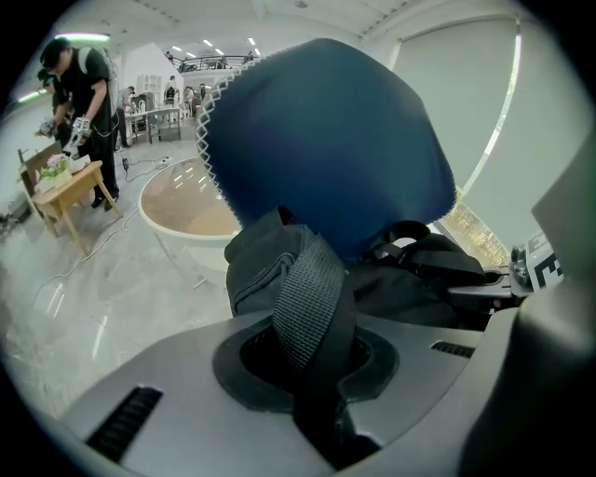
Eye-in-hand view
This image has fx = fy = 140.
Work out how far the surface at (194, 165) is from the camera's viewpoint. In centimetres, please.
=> 51.0 centimetres
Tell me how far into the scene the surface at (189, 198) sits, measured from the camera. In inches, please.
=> 21.6 inches
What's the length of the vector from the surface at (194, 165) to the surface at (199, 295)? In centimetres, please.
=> 59.0 centimetres
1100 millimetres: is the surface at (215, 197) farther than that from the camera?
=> No
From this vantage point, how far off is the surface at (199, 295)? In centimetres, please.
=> 52.6 centimetres
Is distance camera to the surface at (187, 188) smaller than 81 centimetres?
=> Yes
